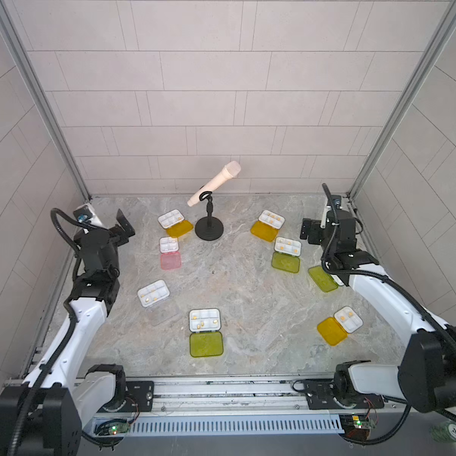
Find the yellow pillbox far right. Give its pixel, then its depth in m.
(266, 227), 1.101 m
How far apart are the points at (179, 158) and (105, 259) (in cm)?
62.6
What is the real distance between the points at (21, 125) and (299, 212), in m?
1.029
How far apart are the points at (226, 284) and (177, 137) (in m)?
0.568
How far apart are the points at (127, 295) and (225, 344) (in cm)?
35.1
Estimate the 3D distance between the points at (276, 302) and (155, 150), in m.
0.715
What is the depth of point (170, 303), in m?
0.912
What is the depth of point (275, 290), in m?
0.947
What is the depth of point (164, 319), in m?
0.875
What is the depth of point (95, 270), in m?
0.593
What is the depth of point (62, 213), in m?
0.587
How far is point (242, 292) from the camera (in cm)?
94.0
